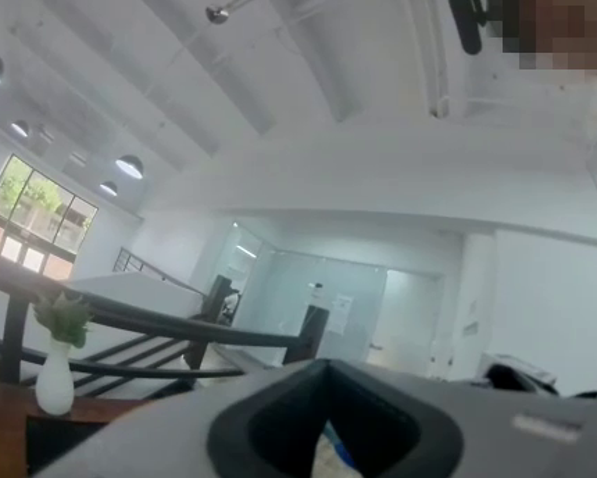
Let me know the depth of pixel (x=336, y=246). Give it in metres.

Its depth is about 4.24 meters.

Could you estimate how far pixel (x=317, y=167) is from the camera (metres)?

It's roughly 2.47 meters from the lens.

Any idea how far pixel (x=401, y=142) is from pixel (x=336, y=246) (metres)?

Just about 2.55 meters.

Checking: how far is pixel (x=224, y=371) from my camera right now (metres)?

Roughly 0.95 meters from the viewpoint.

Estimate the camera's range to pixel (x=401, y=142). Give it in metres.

Somewhere near 2.02 meters.

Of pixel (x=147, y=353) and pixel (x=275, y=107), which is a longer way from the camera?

The more distant is pixel (x=275, y=107).

